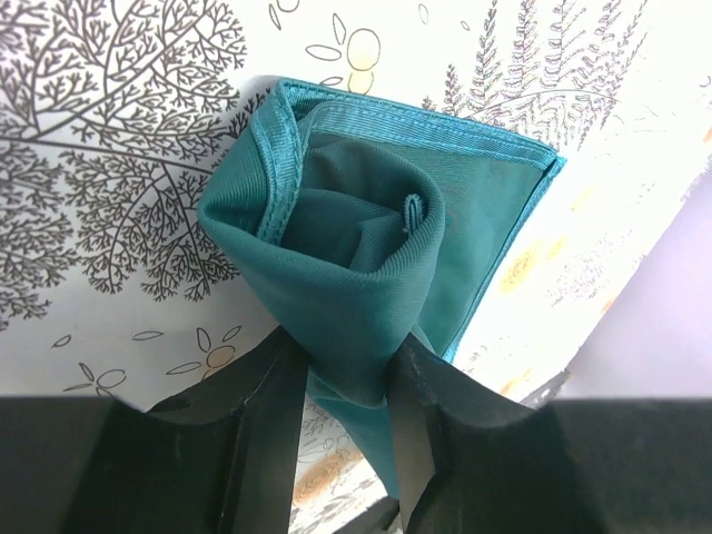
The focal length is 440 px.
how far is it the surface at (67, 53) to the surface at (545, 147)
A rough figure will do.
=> approximately 7 inches
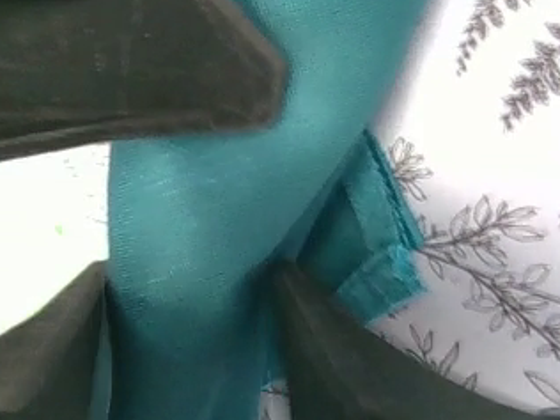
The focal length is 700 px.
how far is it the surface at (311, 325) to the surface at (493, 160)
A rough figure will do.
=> approximately 2 inches
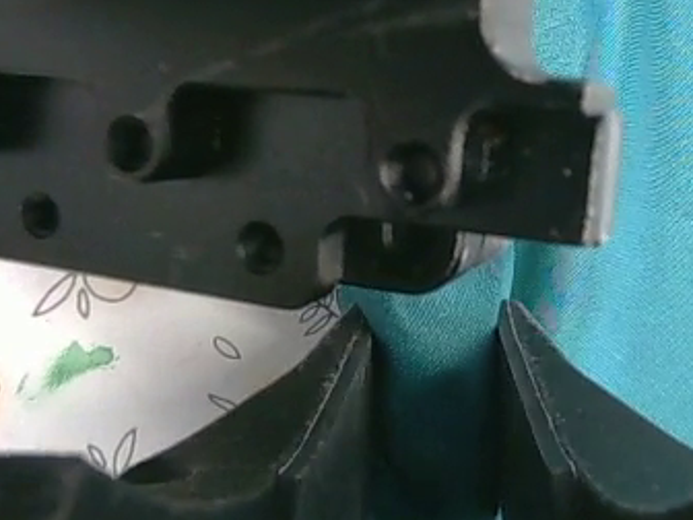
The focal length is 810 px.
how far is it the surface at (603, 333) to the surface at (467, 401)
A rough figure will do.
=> approximately 2 inches
